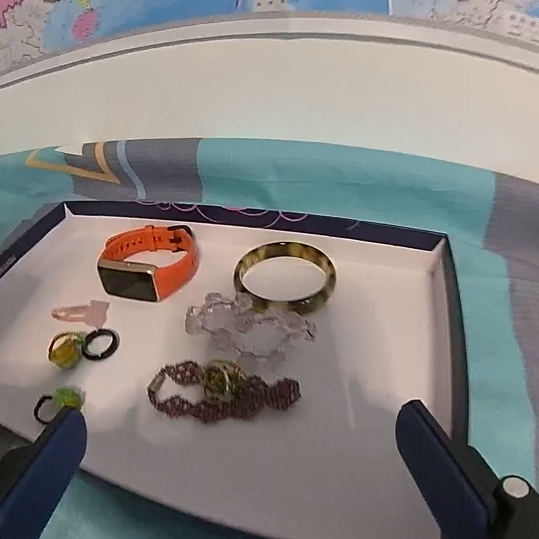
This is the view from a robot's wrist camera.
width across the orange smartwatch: 6.4 centimetres
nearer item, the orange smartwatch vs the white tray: The white tray
